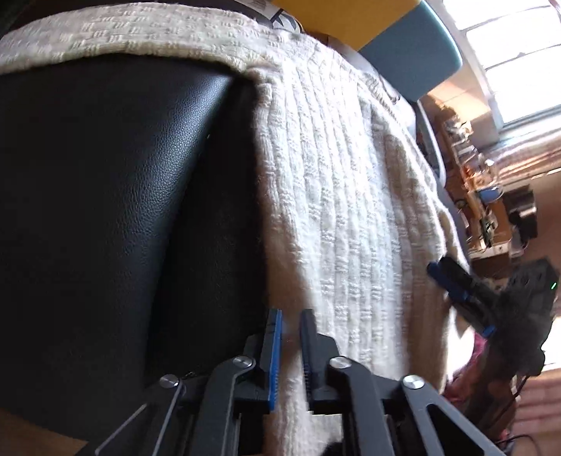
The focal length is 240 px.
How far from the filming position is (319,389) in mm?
68

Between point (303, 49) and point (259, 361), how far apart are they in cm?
39.0

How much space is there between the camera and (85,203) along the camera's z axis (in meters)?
0.097

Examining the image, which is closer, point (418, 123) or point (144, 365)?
point (144, 365)

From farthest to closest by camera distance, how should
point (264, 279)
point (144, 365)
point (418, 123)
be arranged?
point (418, 123) → point (264, 279) → point (144, 365)

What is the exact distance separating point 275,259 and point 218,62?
0.633ft

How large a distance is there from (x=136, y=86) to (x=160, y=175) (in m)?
0.085

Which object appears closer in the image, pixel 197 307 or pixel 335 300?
pixel 197 307

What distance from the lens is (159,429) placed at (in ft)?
0.138

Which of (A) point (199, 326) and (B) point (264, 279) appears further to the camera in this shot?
(B) point (264, 279)

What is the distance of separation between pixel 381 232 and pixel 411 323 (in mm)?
107

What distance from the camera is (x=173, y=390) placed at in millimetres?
60

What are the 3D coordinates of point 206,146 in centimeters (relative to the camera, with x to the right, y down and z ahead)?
(-5.4, -6.0, 16.3)

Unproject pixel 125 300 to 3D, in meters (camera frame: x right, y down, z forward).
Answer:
(-0.081, 0.035, 0.101)

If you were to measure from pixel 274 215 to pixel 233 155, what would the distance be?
58 mm

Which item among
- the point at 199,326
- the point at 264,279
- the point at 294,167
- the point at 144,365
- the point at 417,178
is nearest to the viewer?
the point at 144,365

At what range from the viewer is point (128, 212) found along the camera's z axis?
0.113m

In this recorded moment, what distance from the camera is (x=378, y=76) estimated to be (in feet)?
2.331

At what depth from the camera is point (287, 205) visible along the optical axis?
159 millimetres

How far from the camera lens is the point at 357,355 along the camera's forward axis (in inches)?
6.49

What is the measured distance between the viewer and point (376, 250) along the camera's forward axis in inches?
8.45

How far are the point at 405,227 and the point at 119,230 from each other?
0.898 feet

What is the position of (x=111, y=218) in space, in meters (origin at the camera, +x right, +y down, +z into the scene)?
(-0.091, -0.008, 0.106)
